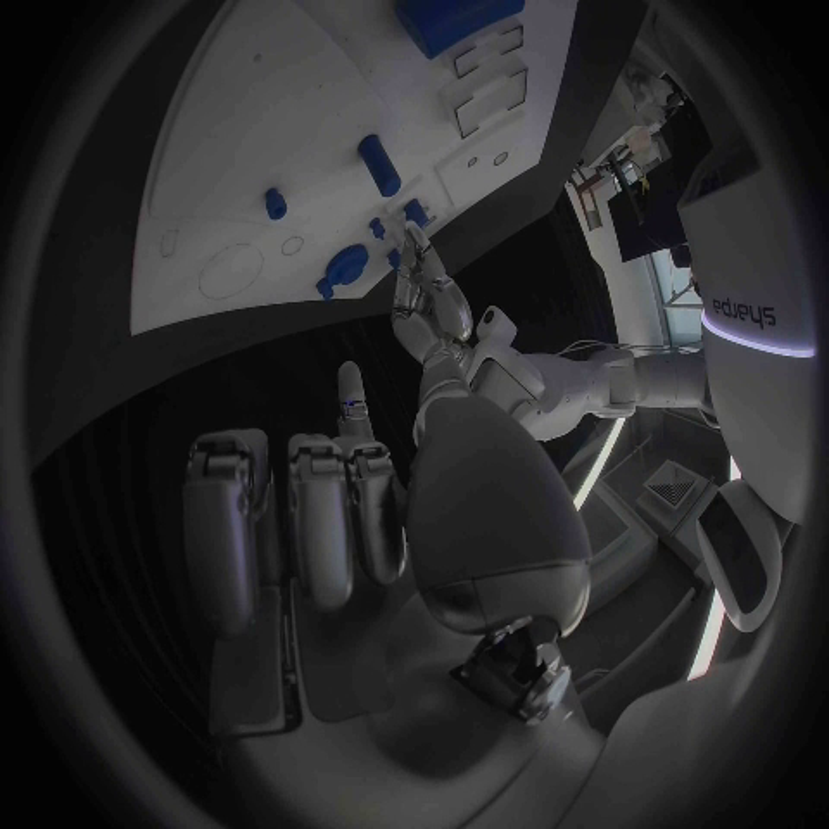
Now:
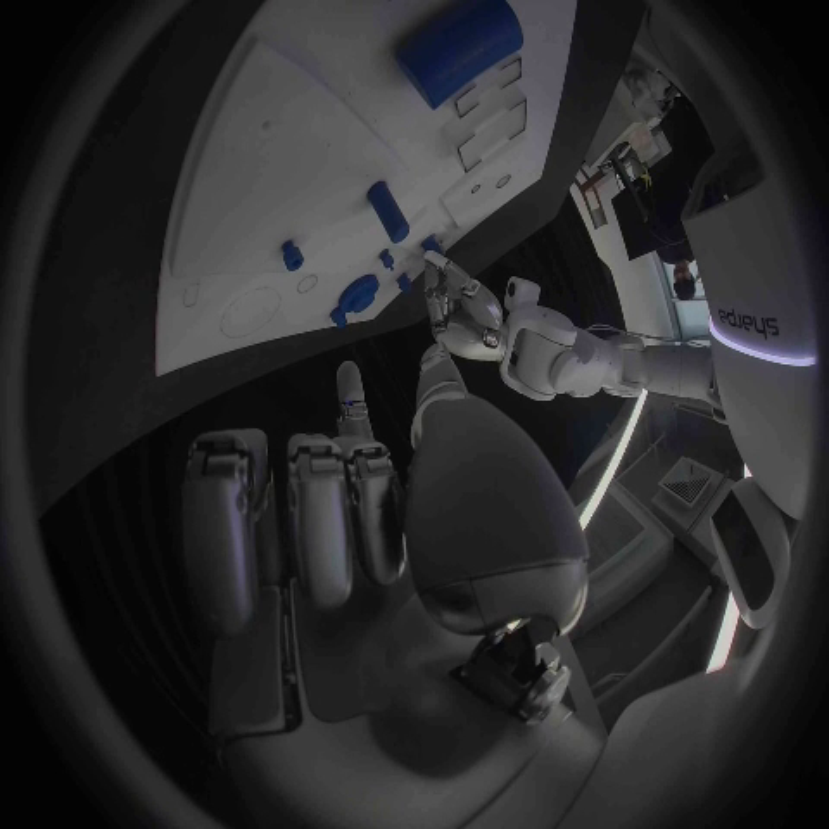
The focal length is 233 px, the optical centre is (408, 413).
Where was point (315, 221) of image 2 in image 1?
[302, 170]
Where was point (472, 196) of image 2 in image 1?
[468, 169]
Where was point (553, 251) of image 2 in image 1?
[547, 248]
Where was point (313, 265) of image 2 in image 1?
[299, 223]
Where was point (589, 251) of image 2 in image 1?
[583, 251]
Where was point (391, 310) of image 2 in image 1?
[380, 289]
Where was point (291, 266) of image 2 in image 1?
[273, 215]
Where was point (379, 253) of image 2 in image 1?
[369, 220]
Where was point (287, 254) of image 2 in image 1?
[270, 202]
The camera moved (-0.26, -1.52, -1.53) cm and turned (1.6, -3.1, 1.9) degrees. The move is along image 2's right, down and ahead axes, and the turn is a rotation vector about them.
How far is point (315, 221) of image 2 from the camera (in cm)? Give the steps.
Same point in image 1: (302, 170)
Lens distortion: too large to triangulate
Depth by eye ≈ 13.4 cm
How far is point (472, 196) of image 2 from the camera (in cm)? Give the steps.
Same point in image 1: (468, 169)
Lens distortion: too large to triangulate
Depth by eye ≈ 23.2 cm
